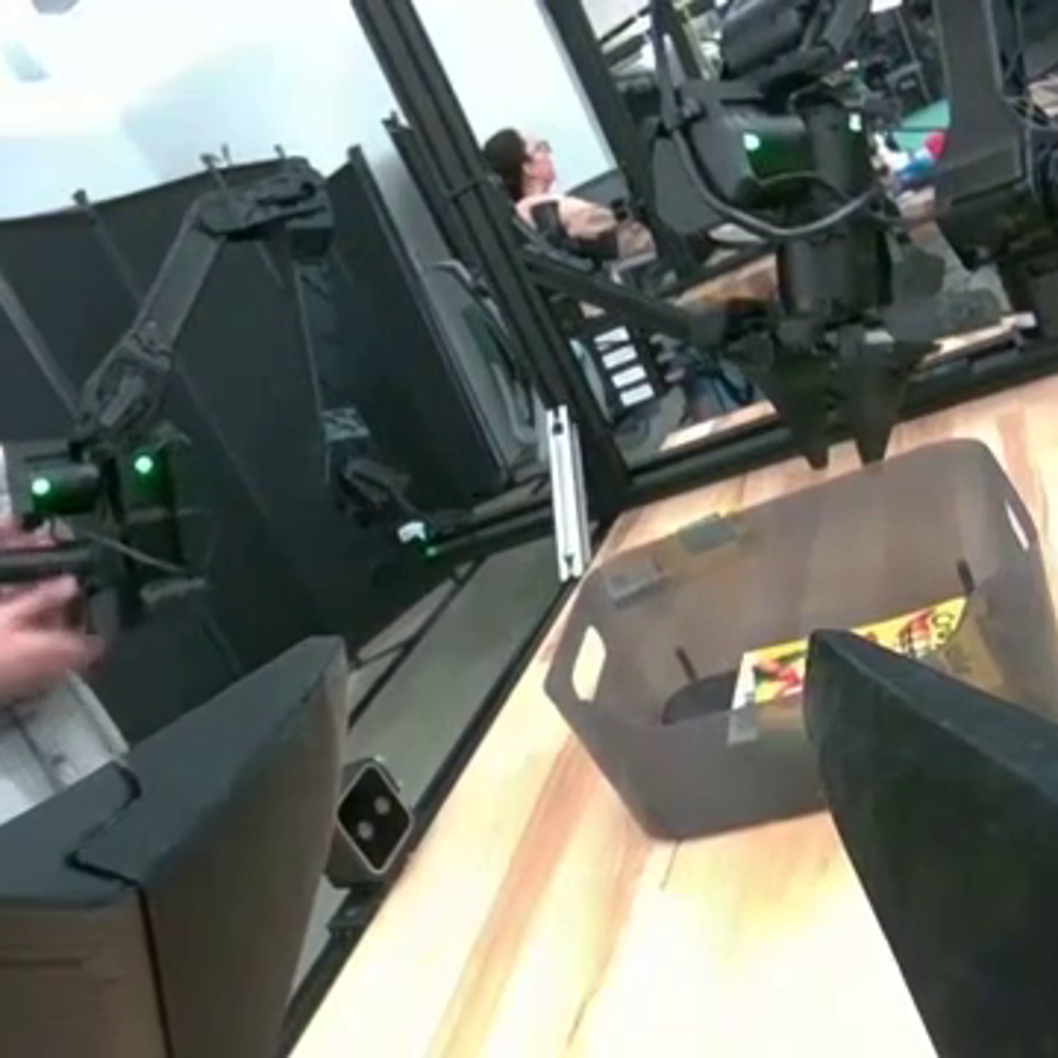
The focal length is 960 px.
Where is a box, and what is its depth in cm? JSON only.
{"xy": [891, 553], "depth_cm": 43.8}
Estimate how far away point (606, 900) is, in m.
0.374
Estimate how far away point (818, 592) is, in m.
0.451
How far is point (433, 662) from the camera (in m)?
0.677
